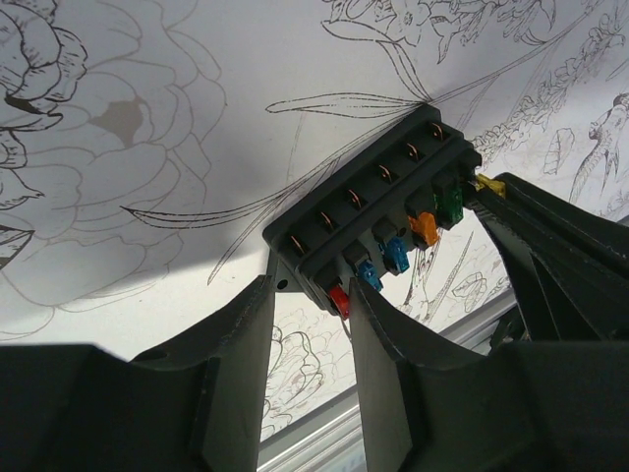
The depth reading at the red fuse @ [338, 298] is 6.0 inches.
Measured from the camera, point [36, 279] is 4.6 inches away.
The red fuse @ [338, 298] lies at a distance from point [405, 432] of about 3.6 inches.
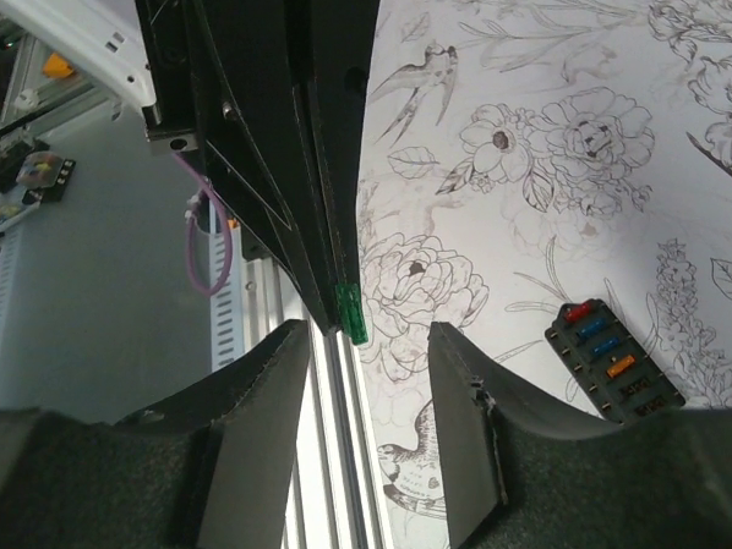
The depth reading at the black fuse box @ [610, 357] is 13.2 inches.
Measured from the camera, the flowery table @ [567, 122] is 17.7 inches away.
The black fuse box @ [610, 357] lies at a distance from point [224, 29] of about 12.7 inches.
